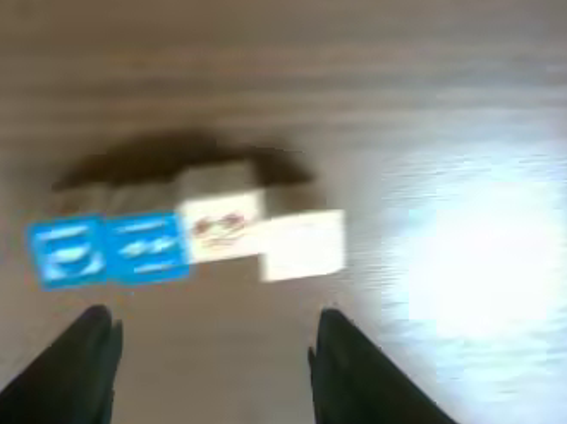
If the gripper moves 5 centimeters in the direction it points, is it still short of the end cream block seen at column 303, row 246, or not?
yep
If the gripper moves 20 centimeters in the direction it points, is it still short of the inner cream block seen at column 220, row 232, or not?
nope
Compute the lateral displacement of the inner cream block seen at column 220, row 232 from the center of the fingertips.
right: 0.3 centimeters
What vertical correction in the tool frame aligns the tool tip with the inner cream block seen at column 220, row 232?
down: 5.5 centimeters
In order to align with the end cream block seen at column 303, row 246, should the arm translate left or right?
right
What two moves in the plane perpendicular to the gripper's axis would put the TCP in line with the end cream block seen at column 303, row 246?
right: 3.6 centimeters; down: 6.2 centimeters
